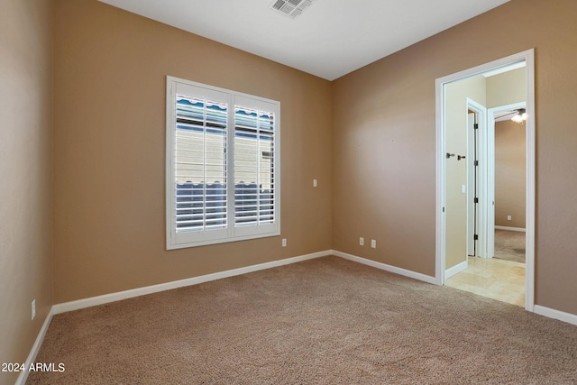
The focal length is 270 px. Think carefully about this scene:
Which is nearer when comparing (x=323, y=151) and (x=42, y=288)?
(x=42, y=288)

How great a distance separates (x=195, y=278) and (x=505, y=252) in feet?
17.9

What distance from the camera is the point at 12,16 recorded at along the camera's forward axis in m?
1.53

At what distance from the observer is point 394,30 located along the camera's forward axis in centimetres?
314

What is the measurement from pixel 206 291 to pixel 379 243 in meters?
2.48

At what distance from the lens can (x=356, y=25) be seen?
306 cm

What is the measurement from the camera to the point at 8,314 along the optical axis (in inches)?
56.1

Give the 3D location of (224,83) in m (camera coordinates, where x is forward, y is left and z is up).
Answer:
(3.51, 0.84, 1.44)

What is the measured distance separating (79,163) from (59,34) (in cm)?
122

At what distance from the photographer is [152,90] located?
300cm

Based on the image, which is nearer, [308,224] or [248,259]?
[248,259]

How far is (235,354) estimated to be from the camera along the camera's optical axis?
1.92m

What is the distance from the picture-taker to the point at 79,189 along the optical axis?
2619 mm

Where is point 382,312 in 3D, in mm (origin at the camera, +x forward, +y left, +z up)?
(2578, -911, -1160)

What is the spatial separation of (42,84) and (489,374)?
3911mm

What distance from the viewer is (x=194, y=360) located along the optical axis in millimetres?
1854

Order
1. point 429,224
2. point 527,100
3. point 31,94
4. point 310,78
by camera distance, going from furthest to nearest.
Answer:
point 310,78, point 429,224, point 527,100, point 31,94

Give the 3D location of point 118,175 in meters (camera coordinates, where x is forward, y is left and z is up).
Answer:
(2.81, 1.79, 0.18)

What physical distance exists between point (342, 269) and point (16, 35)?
3950 mm

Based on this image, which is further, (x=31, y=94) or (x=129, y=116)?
(x=129, y=116)

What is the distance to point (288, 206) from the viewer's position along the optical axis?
13.7 ft

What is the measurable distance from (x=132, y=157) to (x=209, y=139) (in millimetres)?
877

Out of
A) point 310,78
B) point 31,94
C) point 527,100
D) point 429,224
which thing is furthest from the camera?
point 310,78
